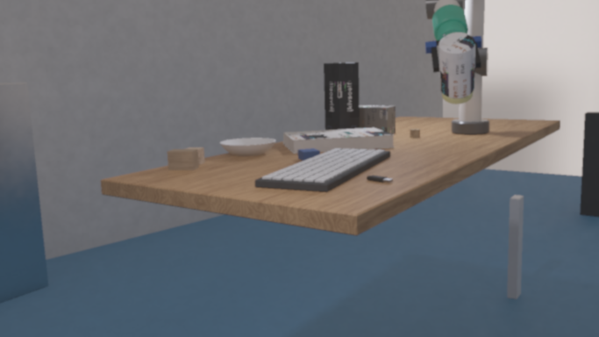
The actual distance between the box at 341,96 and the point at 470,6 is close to 428 millimeters.
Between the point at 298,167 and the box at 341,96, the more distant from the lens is the box at 341,96.
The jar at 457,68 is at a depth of 1141 millimeters.
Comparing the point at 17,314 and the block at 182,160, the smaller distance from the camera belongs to the block at 182,160.
